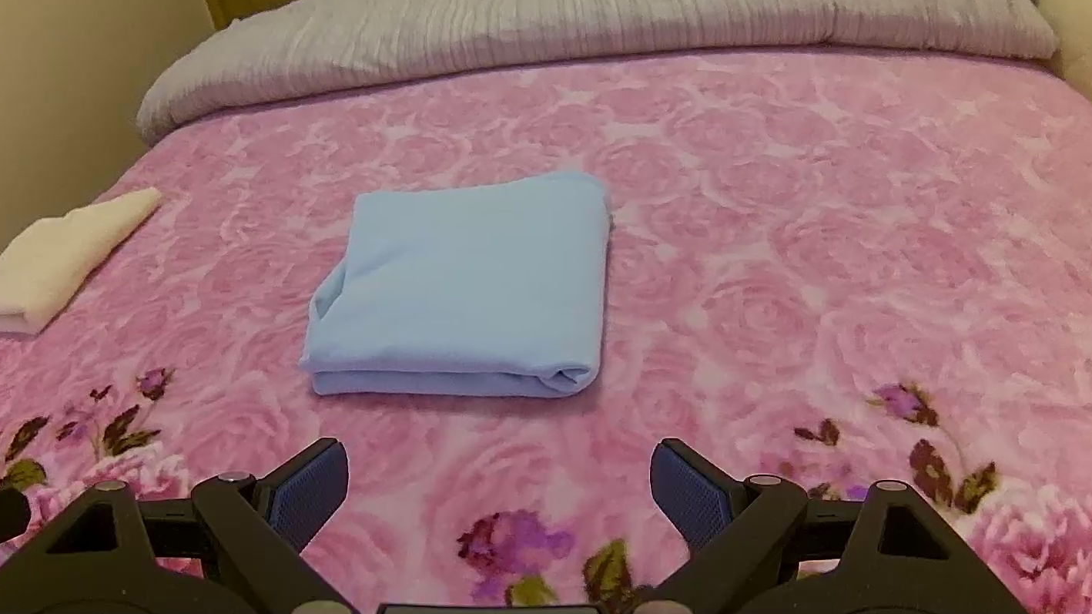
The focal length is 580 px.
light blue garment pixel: (465, 289)
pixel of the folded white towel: (57, 262)
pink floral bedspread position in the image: (808, 227)
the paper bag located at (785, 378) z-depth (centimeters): Not in view.
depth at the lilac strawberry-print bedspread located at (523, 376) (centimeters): Can't see any lilac strawberry-print bedspread.
